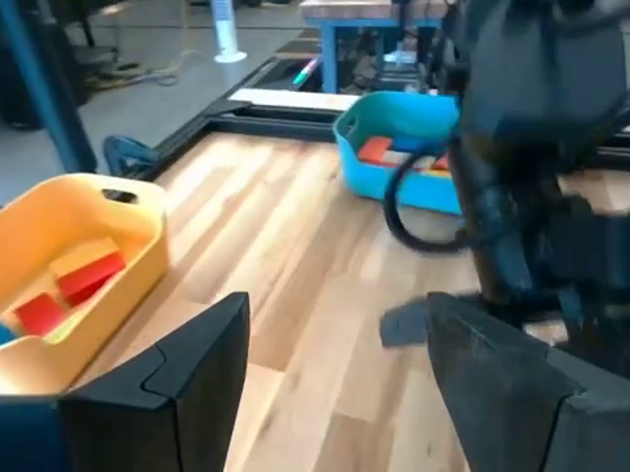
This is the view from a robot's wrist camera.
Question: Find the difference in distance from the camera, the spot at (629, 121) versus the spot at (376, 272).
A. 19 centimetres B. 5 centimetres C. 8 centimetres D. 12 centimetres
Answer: C

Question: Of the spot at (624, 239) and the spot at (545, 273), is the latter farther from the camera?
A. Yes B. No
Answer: A

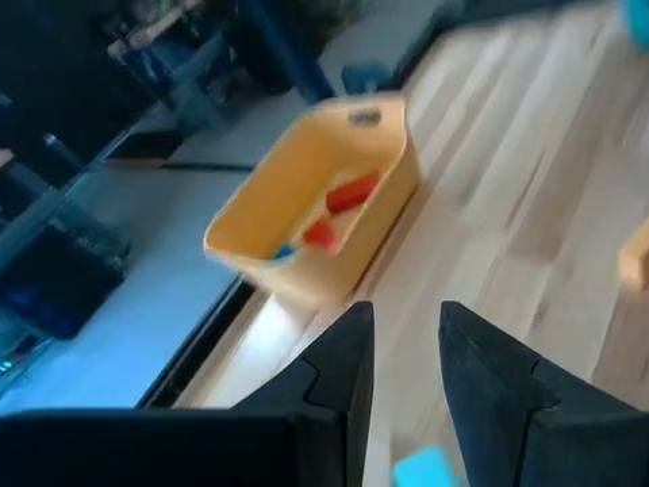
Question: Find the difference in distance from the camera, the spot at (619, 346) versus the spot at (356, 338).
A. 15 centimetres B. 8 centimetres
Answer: A

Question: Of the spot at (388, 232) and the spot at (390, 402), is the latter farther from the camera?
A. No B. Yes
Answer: A

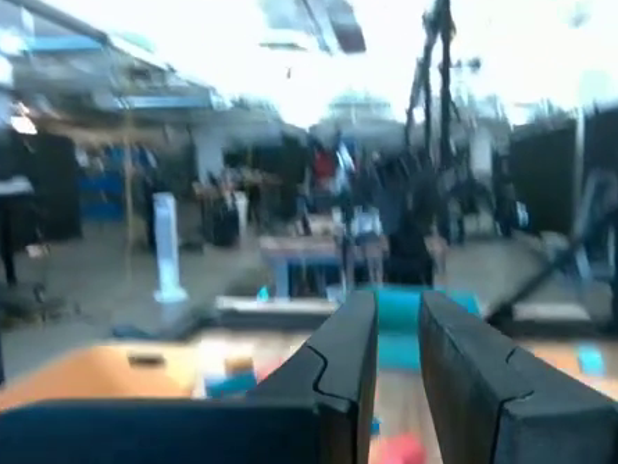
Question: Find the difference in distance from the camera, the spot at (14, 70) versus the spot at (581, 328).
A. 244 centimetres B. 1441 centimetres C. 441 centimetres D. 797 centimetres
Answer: C

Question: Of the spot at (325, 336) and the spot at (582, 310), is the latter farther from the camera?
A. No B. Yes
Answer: B

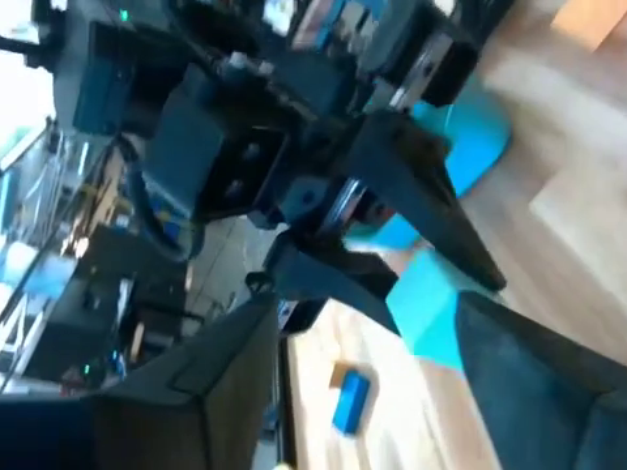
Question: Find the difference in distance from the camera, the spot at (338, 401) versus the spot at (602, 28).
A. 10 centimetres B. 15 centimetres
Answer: B

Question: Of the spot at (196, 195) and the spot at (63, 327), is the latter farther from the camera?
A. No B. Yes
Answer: B

